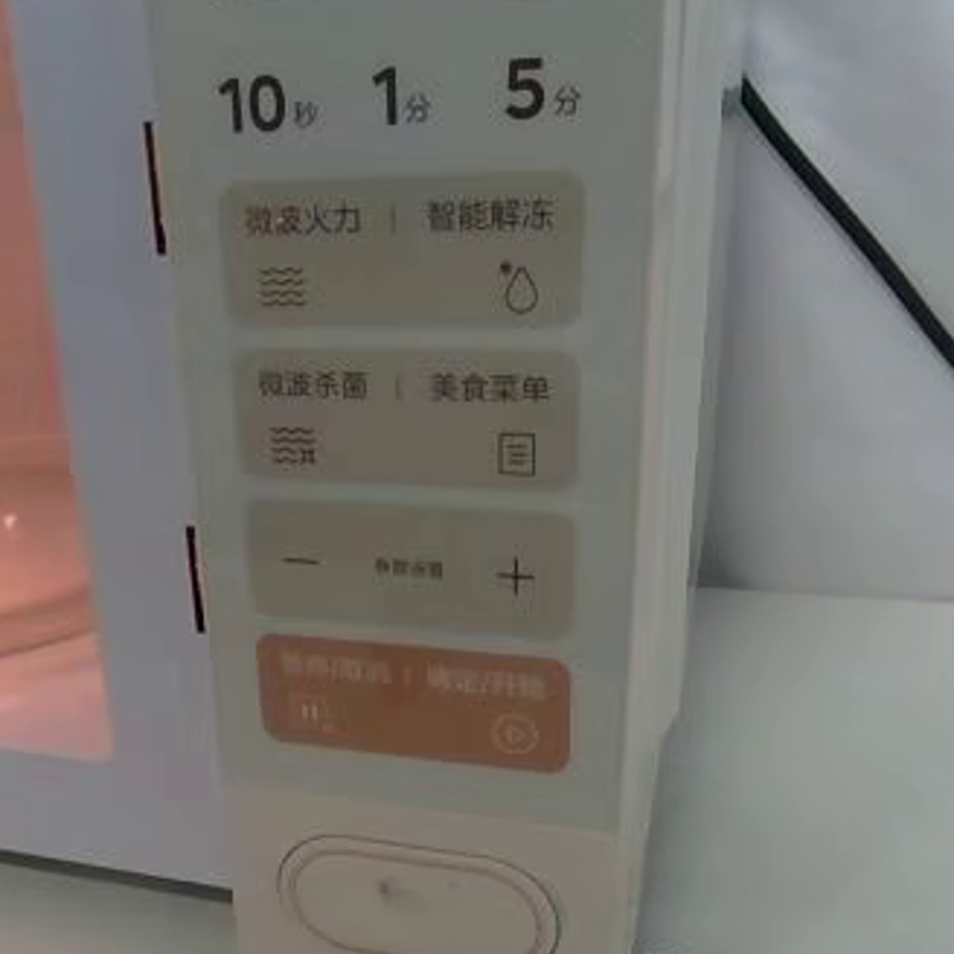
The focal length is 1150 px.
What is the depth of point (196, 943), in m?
0.277
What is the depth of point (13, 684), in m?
0.313
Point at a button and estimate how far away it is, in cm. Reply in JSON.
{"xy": [414, 914], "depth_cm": 22.6}
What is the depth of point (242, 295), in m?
0.185
